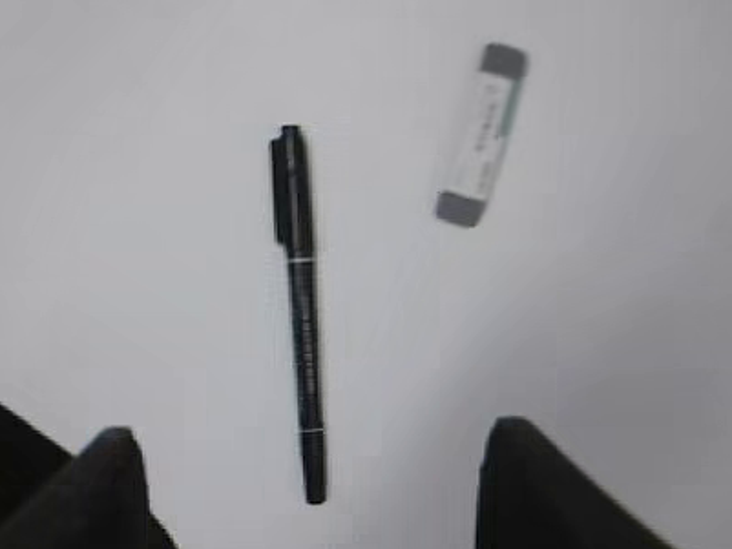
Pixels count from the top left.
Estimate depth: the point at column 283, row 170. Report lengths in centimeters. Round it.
Approx. 32 cm

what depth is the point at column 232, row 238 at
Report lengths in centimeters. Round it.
Approx. 32 cm

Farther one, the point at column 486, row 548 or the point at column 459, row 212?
The point at column 459, row 212

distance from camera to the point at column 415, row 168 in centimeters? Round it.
Approx. 32 cm

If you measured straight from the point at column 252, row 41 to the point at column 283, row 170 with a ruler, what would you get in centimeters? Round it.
Approx. 5 cm

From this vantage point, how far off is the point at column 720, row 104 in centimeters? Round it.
Approx. 32 cm

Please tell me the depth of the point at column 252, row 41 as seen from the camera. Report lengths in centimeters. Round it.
Approx. 32 cm

